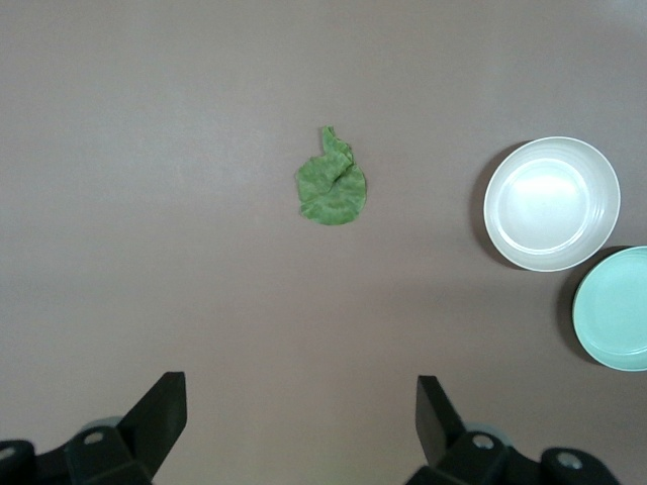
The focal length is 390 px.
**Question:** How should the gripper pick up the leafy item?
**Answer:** Pinch it gently to avoid crushing it.

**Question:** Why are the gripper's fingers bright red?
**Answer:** The gripper's fingers aren't red; they are black.

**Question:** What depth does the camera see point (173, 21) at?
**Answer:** 0.565 meters

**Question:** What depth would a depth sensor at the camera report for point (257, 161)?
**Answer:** 0.591 meters

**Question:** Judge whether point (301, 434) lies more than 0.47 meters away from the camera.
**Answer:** yes

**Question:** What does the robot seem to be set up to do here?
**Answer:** It looks set up to pick up the leafy item and perhaps put it on one of the dishes.

